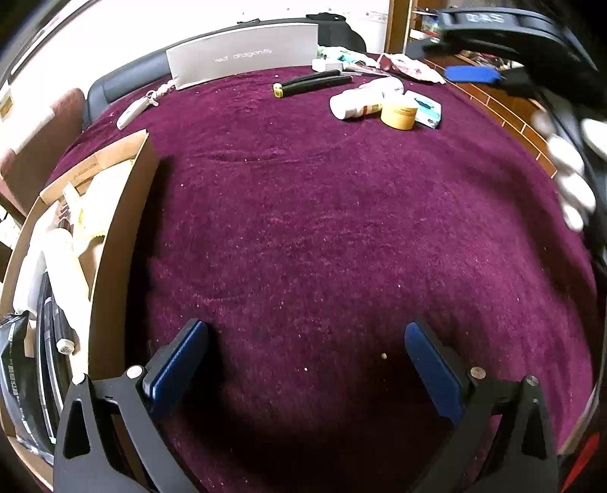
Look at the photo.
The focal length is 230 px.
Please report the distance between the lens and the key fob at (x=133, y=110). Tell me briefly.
Its depth is about 264mm.

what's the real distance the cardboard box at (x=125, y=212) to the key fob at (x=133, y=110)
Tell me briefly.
Best guess: 322mm.

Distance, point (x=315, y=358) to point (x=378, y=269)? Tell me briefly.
About 62mm, straight-line.

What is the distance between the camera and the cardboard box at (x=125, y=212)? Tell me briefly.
Close to 123mm.

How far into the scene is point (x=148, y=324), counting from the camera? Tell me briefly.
Somewhere near 109mm.

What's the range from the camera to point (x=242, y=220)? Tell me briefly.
Looks like 149mm.

